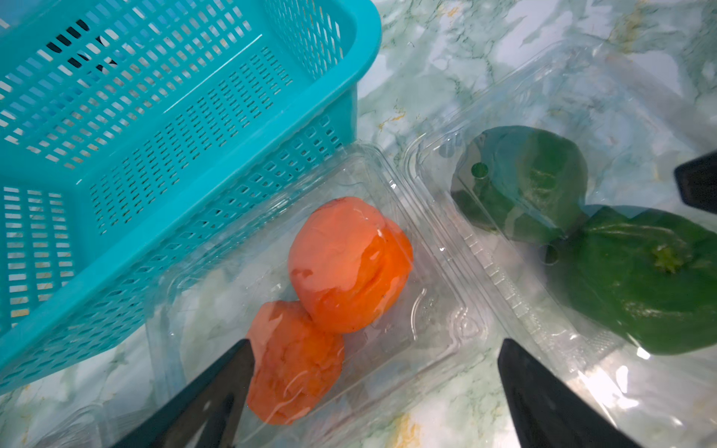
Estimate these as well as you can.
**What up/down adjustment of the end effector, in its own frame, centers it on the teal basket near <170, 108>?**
up by 55mm

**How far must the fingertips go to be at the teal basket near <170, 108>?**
348mm

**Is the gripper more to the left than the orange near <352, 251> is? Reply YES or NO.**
NO

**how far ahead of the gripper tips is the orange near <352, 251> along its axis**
54mm

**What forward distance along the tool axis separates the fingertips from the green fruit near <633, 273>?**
35mm

